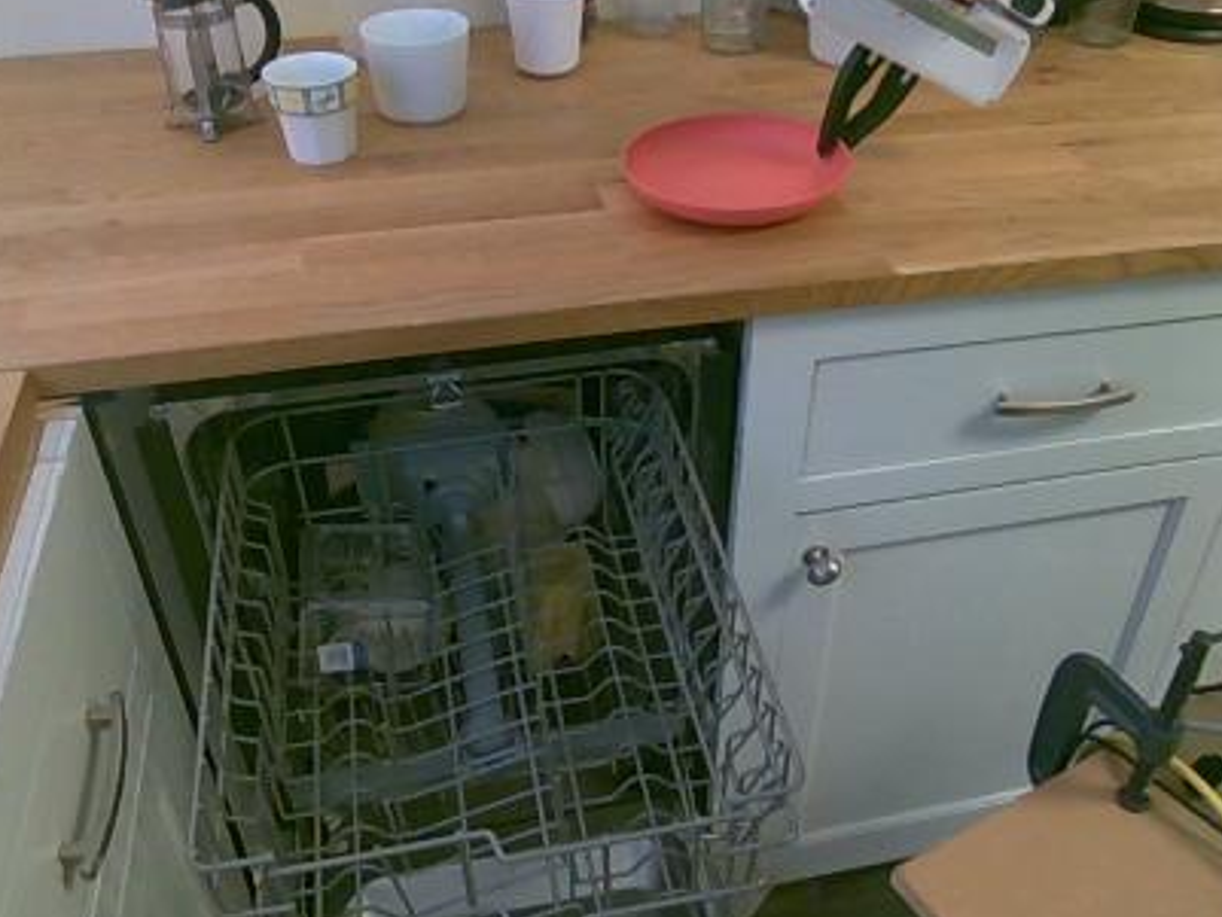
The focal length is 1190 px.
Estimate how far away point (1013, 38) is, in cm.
97.2
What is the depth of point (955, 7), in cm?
95.4
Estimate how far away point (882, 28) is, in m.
0.96
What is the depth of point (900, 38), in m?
0.96
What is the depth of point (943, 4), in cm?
95.4
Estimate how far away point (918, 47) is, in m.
0.97
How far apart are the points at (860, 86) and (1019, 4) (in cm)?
13.5
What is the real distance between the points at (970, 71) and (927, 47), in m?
0.05
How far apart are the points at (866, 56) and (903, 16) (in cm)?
4.2
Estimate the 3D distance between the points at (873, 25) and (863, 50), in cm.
2.4
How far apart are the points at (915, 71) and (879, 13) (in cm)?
6.7
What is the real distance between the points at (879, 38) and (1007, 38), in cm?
10.8
